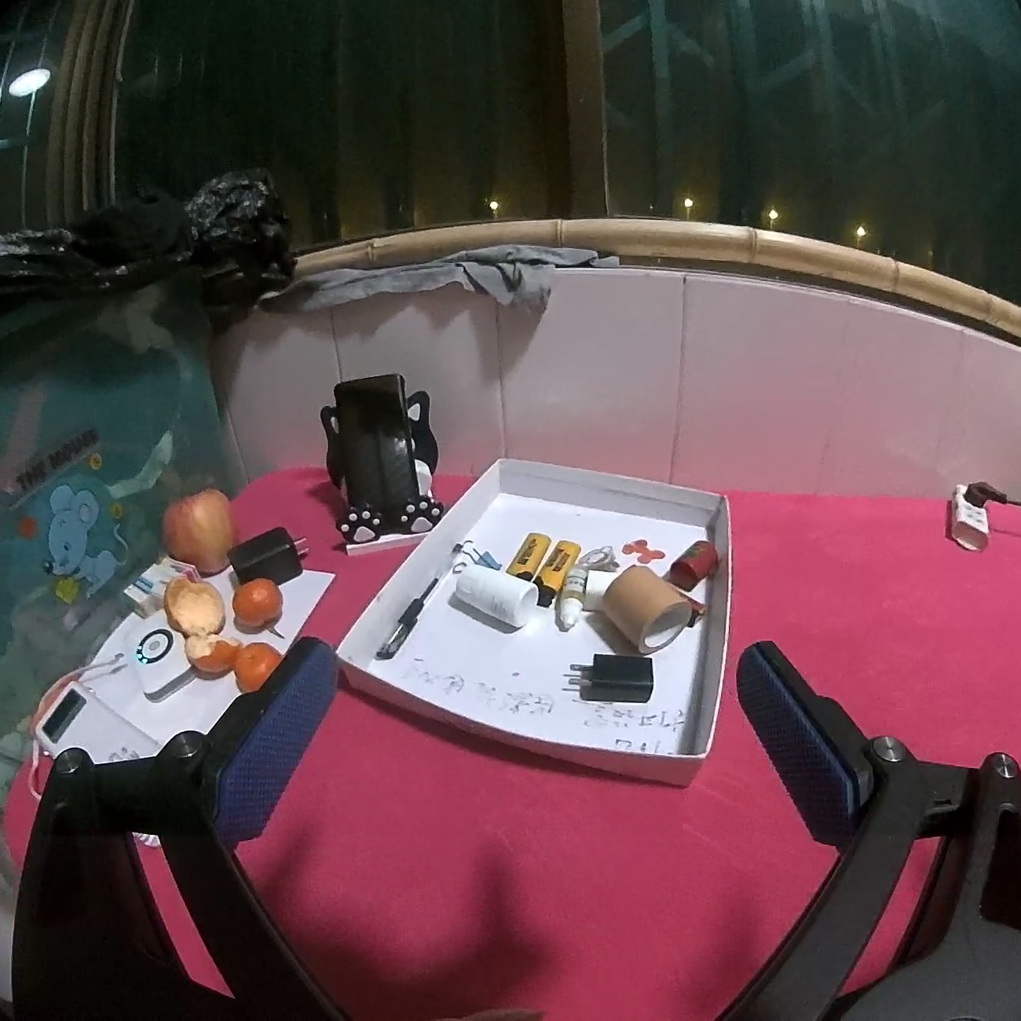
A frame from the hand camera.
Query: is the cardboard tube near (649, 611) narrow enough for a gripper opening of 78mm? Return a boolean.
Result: true
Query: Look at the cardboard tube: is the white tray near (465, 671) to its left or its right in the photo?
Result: left
